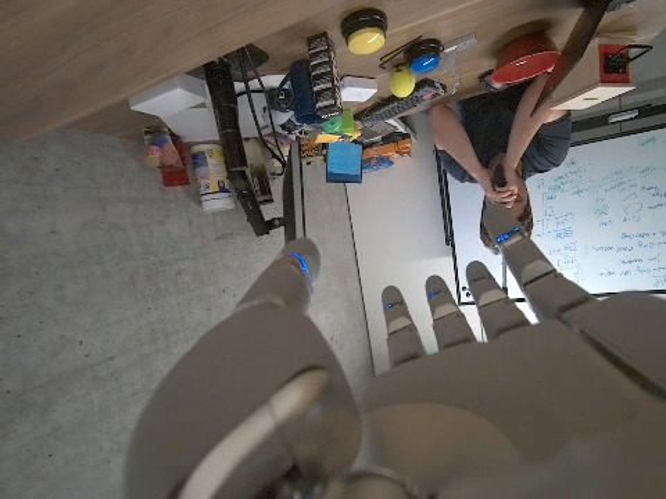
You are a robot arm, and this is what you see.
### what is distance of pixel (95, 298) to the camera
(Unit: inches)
36.2 in

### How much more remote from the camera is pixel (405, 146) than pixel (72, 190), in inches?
37.7 in

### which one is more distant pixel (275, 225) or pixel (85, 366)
pixel (275, 225)

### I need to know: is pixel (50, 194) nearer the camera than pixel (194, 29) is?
no

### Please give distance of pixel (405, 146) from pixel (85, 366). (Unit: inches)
67.0 in

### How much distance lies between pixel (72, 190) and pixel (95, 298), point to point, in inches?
10.4 in

